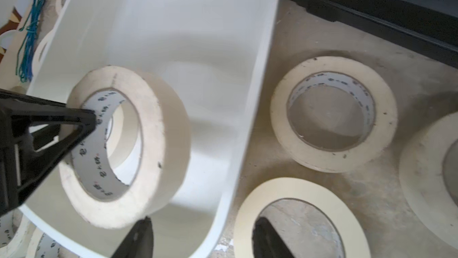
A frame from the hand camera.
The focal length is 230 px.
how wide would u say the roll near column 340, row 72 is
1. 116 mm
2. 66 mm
1

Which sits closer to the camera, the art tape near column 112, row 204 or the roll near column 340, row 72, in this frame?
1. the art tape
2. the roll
1

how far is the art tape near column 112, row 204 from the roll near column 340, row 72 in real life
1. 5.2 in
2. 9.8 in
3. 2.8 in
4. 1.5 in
2

